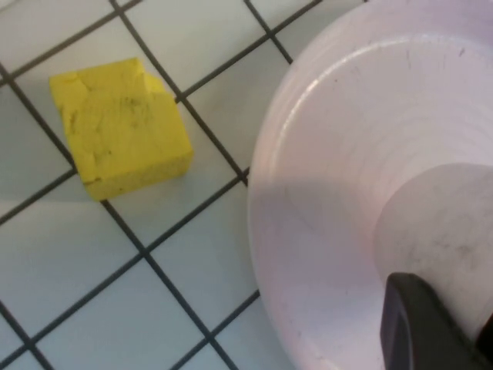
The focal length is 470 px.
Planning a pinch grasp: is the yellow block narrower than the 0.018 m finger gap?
no
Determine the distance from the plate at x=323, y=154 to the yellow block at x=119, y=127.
0.084 m
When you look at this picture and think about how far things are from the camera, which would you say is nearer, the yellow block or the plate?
the yellow block
